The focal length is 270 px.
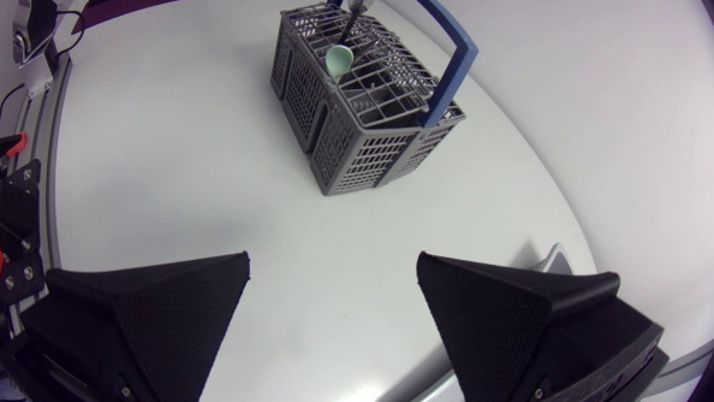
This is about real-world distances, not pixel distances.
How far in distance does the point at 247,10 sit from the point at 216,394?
667mm

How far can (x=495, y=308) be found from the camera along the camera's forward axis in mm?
56

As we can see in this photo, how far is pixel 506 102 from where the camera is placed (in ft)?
1.989

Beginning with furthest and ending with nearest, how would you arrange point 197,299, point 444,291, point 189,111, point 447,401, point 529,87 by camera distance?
point 529,87
point 189,111
point 447,401
point 444,291
point 197,299

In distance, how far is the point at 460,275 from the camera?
0.075 m

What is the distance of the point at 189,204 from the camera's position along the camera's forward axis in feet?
0.811

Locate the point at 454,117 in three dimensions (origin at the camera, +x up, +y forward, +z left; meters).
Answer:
(0.087, 0.269, -0.105)

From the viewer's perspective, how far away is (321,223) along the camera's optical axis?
0.962 feet

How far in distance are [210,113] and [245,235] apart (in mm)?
175

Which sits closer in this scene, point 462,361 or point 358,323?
point 462,361

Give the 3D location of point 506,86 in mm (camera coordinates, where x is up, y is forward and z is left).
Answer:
(288, 585, -392)

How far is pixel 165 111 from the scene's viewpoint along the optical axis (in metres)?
0.282

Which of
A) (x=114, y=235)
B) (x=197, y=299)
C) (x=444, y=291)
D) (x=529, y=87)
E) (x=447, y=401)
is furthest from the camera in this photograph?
(x=529, y=87)

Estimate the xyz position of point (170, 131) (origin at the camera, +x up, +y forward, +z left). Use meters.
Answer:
(0.084, 0.273, 0.230)

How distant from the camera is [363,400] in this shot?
0.716ft

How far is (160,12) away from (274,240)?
1.902ft

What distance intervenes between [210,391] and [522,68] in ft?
2.677

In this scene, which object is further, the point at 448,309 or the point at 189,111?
the point at 189,111

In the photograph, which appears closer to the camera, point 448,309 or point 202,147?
point 448,309

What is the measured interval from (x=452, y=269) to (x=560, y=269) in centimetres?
42.5

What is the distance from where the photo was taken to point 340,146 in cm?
24.5

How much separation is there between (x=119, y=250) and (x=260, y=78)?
1.005ft

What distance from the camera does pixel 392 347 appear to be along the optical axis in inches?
10.04
